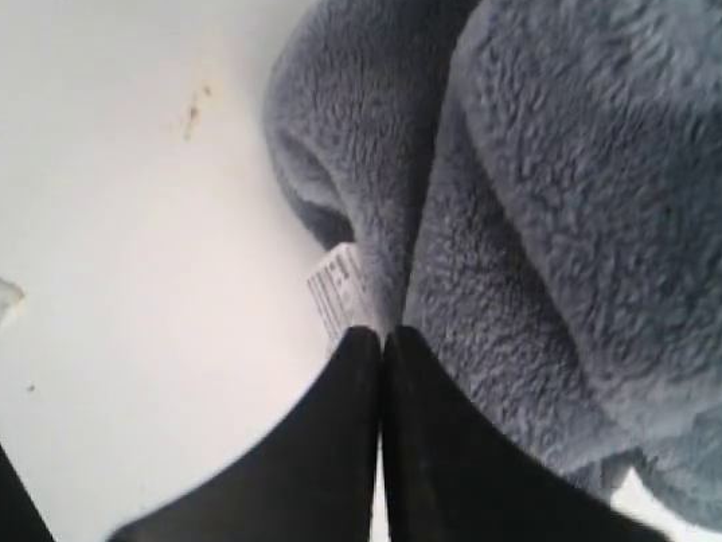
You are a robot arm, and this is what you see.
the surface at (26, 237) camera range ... 9.8 in.
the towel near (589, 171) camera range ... 4.7 in.
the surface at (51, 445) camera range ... 10.5 in.
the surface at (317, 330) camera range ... 9.0 in.
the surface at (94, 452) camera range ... 10.3 in.
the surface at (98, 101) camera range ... 9.1 in.
